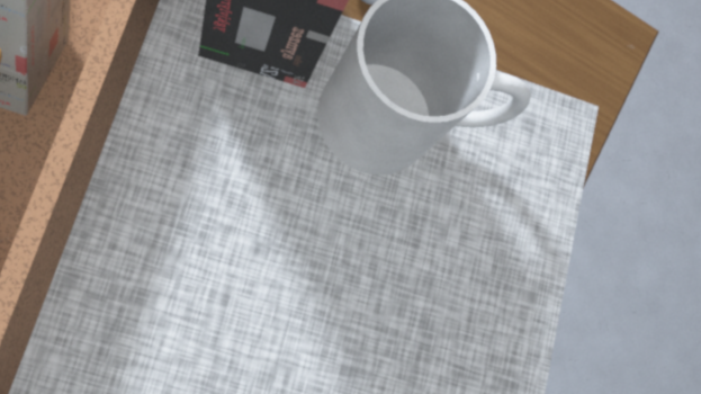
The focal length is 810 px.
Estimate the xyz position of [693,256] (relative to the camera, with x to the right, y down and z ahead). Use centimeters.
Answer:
(59.5, 10.3, 141.8)

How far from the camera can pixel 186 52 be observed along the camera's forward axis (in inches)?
19.40

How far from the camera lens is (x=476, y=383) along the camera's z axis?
48.7 centimetres

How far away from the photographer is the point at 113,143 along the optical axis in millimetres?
469

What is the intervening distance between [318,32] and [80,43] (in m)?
0.150

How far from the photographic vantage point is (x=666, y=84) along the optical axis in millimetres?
1488

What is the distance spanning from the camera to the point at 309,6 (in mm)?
407

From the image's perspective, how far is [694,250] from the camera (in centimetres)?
142.1

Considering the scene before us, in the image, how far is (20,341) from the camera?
16.14 inches

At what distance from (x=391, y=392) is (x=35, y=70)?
0.266m

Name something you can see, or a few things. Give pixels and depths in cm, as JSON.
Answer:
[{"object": "mug", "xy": [418, 74], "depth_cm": 50.8}]

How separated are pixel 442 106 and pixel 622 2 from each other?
114.9 cm

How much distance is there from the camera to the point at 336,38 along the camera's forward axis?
1.701 ft

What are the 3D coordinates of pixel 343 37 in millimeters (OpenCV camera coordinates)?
(-4, -102, 520)
